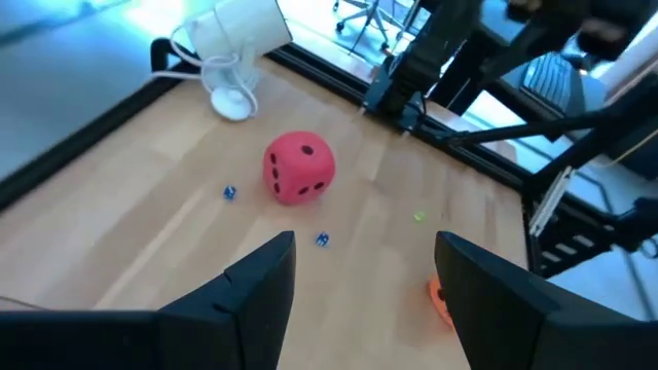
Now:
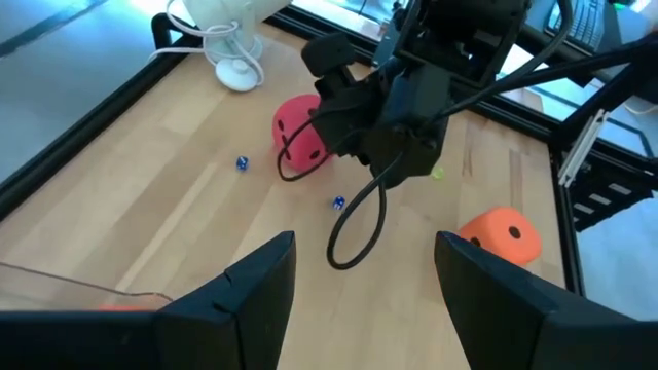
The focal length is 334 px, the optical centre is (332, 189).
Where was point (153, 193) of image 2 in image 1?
[136, 217]
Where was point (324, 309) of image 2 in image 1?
[301, 348]
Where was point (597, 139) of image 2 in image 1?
[565, 193]
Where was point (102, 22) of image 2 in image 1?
[95, 31]
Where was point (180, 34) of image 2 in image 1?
[178, 59]
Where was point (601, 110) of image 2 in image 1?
[569, 167]
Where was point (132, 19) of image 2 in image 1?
[128, 32]
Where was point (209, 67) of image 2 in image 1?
[204, 94]
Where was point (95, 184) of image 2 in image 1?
[76, 203]
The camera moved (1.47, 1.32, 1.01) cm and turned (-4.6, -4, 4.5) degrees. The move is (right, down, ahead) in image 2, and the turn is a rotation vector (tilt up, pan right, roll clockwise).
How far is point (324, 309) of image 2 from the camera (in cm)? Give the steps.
In image 1: (301, 348)
Lens distortion: small
Without the rotation = (301, 348) rotated by (4.6, 4, -4.5) degrees = (336, 317)
Disparity in x = 336 - 324 = 12 px
Pixels from centre = 336 - 332 = 4 px
Depth = (focal length * move right - pixels from centre * move ahead) / disparity = (334 * 1.47 - 4 * 1.01) / 12 = (490.98 - 4.04) / 12 = 486.94 / 12 = 40.6 cm
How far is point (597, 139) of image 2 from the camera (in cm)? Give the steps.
In image 1: (565, 193)
Lens distortion: small
Without the rotation = (565, 193) rotated by (4.6, 4, -4.5) degrees = (601, 145)
Disparity in y = 145 - 139 = 6 px, too small to triangulate
Depth: about 74.1 cm
